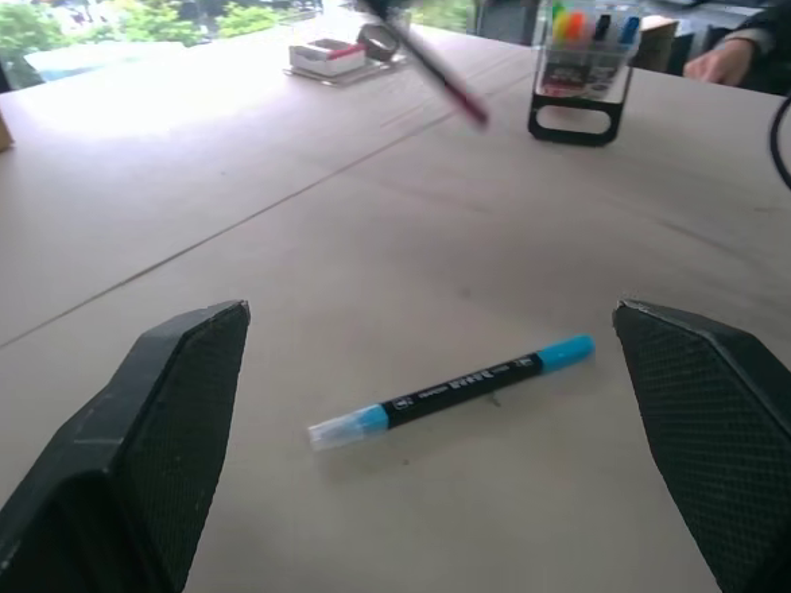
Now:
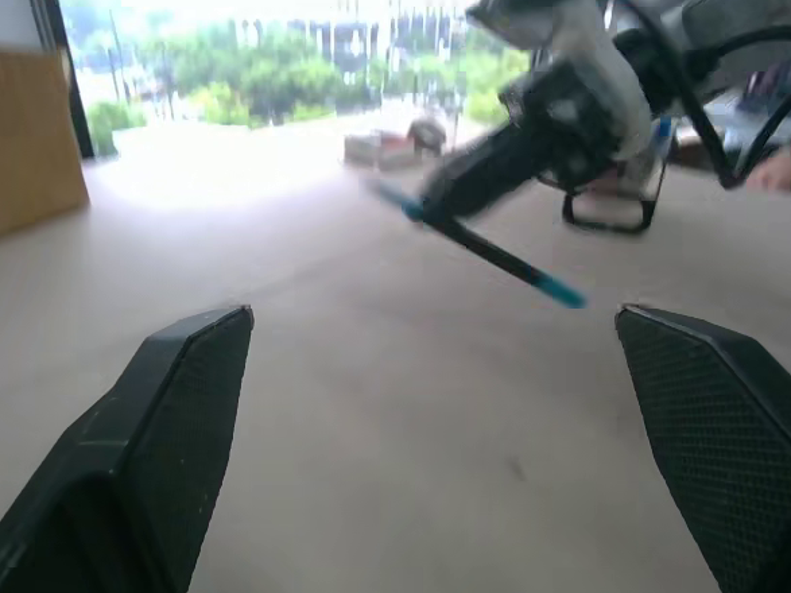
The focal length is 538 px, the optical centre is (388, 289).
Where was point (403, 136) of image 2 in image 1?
[352, 46]
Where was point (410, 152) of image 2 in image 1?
[361, 65]
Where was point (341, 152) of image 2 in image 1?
[286, 63]
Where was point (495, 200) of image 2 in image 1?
moved
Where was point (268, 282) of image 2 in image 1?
[226, 222]
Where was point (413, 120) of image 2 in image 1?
[361, 26]
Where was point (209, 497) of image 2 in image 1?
on the gripper
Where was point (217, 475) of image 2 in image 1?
on the gripper
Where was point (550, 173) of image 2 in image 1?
moved
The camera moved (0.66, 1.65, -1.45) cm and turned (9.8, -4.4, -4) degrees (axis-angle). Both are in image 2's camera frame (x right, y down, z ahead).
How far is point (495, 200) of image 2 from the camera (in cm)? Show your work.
In image 1: it moved, so can't triangulate
Depth ≈ 27.9 cm
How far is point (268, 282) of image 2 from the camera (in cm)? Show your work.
In image 1: (226, 222)
Lens distortion: small
With the camera's turn undone = (226, 222) rotated by (-9.8, 4.4, 4) degrees = (273, 305)
Shift in y = 305 - 282 = 23 px
Pixels from centre = 305 - 289 = 16 px
Depth = (focal length × move down - pixels from centre × move ahead) / shift = (538 × 1.65 - 16 × (-1.45)) / 23 = (887.7 - (-23.2)) / 23 = 910.9 / 23 = 39.6 cm
